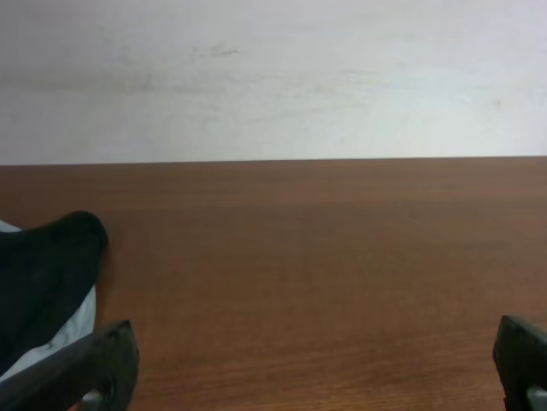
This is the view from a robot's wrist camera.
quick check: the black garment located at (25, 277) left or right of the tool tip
left
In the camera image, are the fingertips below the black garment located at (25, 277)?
yes
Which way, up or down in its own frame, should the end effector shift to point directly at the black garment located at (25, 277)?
down
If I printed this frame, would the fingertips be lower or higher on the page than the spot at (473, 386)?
higher
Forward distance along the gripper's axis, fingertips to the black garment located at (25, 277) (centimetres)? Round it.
17
